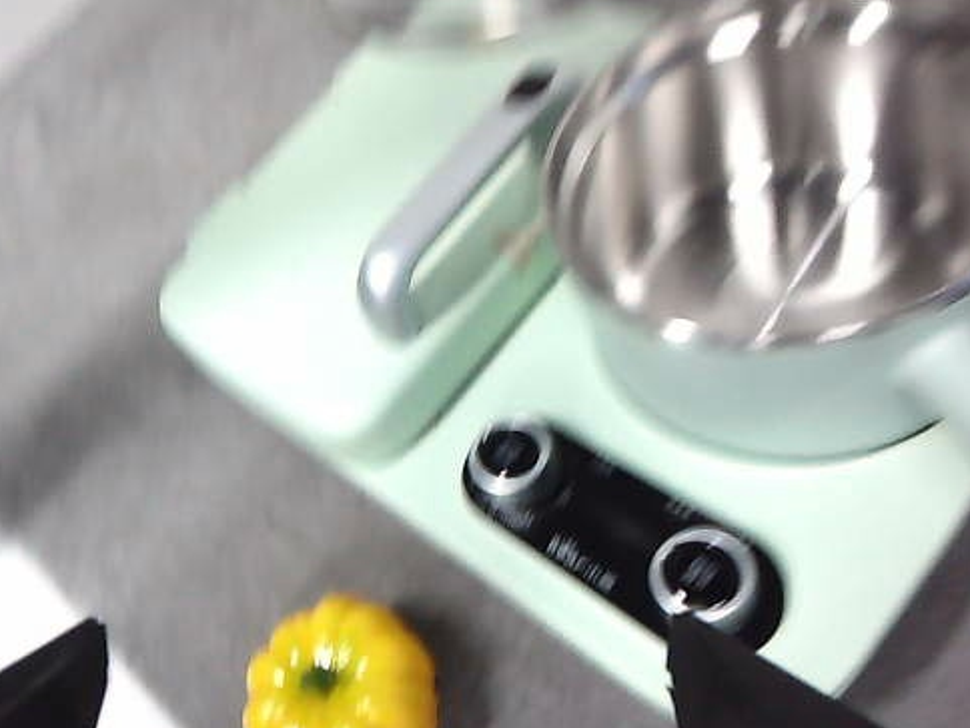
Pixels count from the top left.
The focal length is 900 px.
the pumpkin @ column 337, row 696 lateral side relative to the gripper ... left
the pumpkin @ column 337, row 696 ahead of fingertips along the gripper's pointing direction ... 19.2 cm
